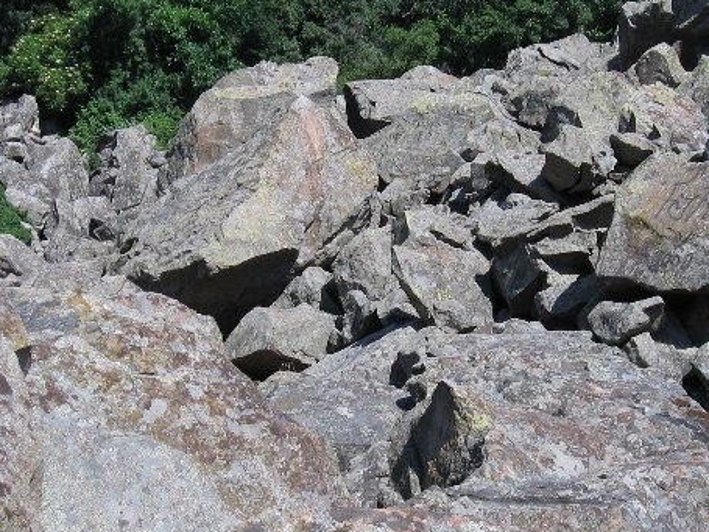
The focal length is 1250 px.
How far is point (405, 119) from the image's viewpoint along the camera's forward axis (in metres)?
11.7

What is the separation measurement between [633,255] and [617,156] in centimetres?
212

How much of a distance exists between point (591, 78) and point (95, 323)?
23.9 feet

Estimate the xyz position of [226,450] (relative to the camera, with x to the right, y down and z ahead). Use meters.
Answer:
(-0.50, 0.73, 4.97)

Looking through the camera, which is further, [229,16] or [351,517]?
[229,16]

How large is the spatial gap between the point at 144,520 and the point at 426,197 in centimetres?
646

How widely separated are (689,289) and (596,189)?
208cm

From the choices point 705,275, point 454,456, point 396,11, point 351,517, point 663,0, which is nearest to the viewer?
point 351,517

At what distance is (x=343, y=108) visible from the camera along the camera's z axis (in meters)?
14.3

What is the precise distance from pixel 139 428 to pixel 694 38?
10325mm

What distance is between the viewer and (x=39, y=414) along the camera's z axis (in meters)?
4.60

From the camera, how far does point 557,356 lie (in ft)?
22.3

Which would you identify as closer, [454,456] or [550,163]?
[454,456]

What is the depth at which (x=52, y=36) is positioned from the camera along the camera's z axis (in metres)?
30.5

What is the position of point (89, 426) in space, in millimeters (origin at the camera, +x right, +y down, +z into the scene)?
(-989, 603, 4729)

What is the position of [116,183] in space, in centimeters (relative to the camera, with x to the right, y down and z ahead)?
(-331, -115, 1765)

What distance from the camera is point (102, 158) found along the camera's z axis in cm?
2310

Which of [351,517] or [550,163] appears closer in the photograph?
[351,517]

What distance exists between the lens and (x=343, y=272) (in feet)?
28.5

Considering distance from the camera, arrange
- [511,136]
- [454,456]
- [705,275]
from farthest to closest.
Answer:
[511,136]
[705,275]
[454,456]

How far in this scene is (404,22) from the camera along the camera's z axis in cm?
2832

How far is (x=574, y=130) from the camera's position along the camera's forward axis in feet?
30.3

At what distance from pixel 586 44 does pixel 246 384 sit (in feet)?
40.1
